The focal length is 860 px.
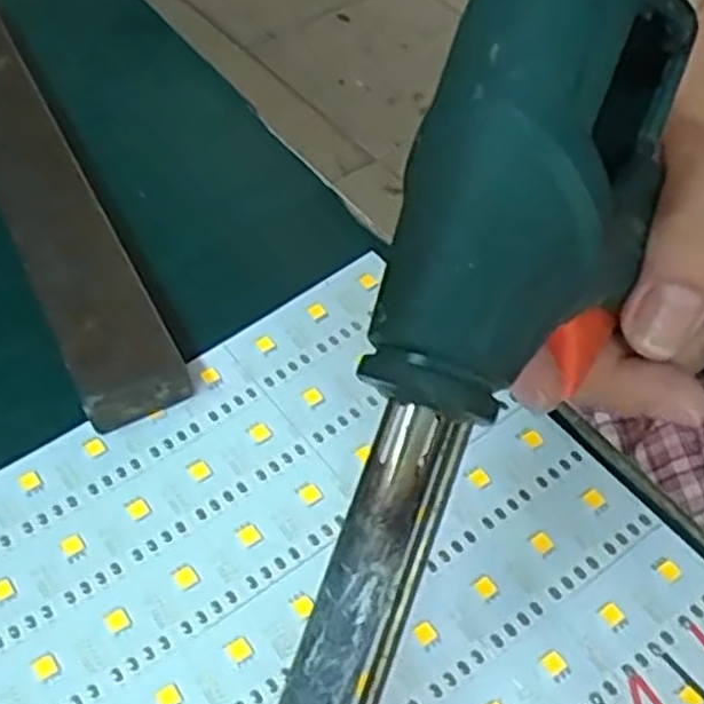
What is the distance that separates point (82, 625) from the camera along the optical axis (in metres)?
0.205

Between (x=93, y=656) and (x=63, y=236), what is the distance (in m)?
0.128

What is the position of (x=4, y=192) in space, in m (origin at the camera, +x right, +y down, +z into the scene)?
(-0.111, -0.051, 0.270)

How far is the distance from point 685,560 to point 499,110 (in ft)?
0.419

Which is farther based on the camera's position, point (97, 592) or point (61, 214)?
point (61, 214)

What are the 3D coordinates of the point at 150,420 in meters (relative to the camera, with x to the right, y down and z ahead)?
(-0.057, 0.019, 0.240)

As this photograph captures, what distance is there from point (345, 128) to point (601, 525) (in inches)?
56.95

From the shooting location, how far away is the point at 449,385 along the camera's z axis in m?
0.149

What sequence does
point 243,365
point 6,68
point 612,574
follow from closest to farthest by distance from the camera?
1. point 612,574
2. point 243,365
3. point 6,68

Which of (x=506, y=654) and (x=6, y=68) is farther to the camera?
(x=6, y=68)

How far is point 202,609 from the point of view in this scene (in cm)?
20.8

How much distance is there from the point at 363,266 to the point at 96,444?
0.099 m

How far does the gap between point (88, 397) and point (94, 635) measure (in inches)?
2.42

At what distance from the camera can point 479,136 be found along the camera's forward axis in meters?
0.155

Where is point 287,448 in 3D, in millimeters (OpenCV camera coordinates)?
(-18, 27, 236)

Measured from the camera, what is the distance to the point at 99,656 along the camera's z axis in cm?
20.0

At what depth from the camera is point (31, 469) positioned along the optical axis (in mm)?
228

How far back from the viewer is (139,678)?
0.648 ft

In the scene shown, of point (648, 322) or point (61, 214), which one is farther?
point (61, 214)

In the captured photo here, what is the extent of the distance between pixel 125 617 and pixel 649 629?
0.416 feet

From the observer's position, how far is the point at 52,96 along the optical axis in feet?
1.050

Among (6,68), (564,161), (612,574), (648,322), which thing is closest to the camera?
(564,161)

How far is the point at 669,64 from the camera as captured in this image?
6.53 inches
